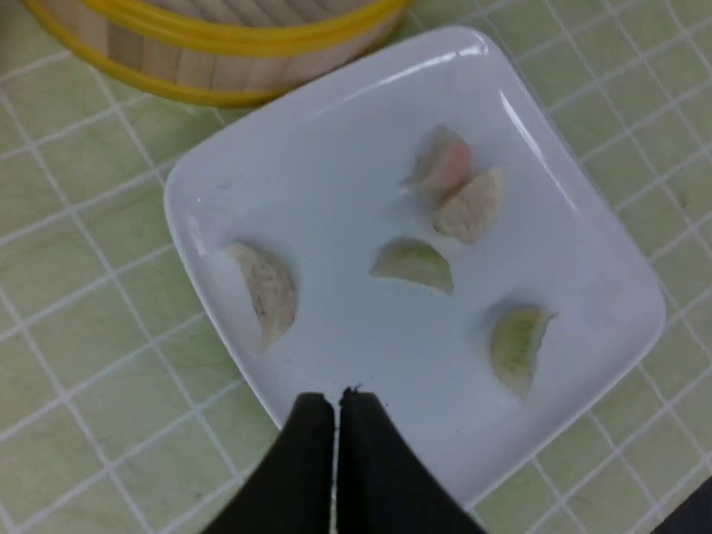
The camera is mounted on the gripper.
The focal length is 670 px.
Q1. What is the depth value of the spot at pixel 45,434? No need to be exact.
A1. Approximately 310 mm

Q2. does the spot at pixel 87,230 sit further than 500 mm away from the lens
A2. Nope

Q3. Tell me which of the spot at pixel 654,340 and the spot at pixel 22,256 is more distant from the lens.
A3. The spot at pixel 654,340

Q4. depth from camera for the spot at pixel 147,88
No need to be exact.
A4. Approximately 359 mm

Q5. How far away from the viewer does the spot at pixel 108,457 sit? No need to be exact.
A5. Approximately 316 mm

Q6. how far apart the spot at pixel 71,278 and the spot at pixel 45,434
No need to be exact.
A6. Approximately 76 mm

